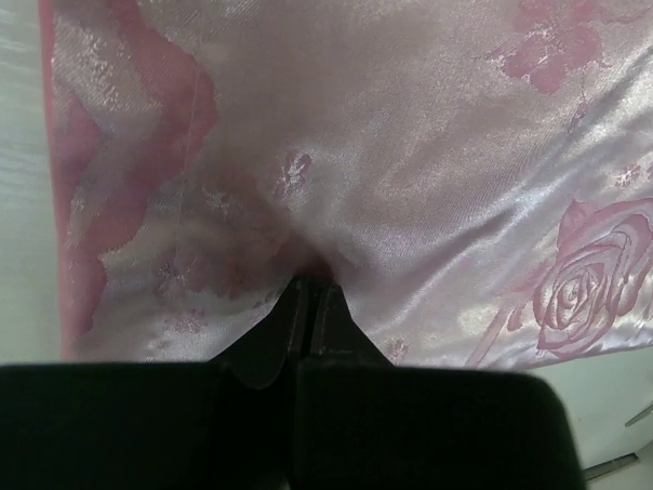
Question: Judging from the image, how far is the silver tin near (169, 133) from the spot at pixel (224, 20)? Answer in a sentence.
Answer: I don't see a silver tin.

Question: What's the camera's distance to the pink cloth near (418, 142)? Tell me briefly.
Answer: Depth: 12.5 centimeters.

Question: Say which is nearer to the lens: the spot at pixel (330, 16) or the spot at pixel (449, 356). Tell me briefly.
Answer: The spot at pixel (330, 16), by the look of it.

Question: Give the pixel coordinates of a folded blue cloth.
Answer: I don't see a folded blue cloth.

